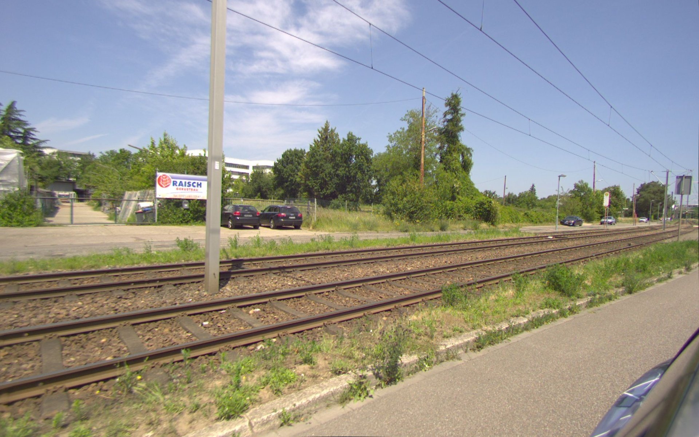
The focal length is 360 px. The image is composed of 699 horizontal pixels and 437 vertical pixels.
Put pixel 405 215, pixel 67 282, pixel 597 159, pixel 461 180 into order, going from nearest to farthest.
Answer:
pixel 67 282, pixel 405 215, pixel 461 180, pixel 597 159

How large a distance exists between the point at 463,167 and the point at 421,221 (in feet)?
78.8

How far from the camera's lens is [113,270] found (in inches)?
296

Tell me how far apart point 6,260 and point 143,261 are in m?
3.35

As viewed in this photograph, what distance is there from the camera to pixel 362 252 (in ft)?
40.0

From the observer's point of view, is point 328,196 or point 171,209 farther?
point 328,196

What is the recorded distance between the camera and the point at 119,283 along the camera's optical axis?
6.29 meters

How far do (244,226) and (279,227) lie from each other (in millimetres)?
2330

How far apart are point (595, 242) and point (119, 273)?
22.7 m

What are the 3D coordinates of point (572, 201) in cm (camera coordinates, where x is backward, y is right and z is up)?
(-5470, 3439, 179)

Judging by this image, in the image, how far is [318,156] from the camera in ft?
219

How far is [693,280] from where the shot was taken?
845 cm

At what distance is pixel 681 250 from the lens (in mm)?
12185

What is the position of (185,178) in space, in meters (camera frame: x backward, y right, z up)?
(-23.01, -10.15, 2.17)

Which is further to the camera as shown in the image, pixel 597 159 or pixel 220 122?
pixel 597 159

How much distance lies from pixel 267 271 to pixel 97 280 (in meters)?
3.29

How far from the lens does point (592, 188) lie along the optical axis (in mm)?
63051

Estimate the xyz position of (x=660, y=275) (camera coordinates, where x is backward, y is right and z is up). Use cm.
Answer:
(-866, 757, -140)

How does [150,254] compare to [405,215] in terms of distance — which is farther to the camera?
[405,215]

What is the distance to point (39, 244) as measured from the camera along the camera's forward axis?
12618 mm

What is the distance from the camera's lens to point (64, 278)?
6936 mm

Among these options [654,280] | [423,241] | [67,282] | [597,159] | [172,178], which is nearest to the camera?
[67,282]

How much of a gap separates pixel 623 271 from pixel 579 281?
2.55 metres
